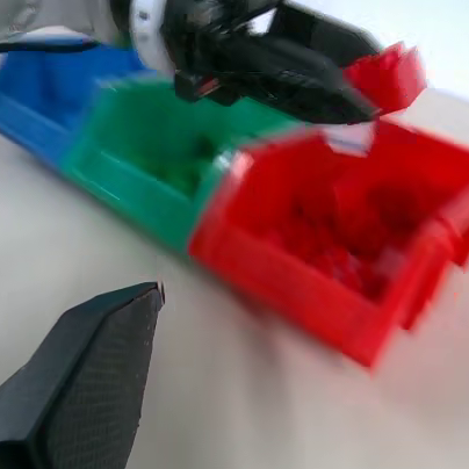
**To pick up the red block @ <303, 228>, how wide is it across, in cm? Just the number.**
12.3

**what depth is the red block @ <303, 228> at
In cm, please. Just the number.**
30.1

